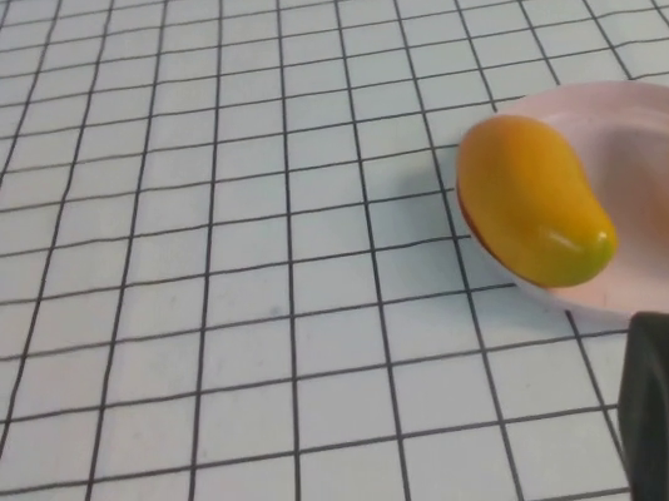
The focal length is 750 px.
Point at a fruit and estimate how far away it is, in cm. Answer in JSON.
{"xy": [533, 209], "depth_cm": 37.1}
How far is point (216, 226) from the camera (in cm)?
46.9
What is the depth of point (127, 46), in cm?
62.2
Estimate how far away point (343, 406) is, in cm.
37.3
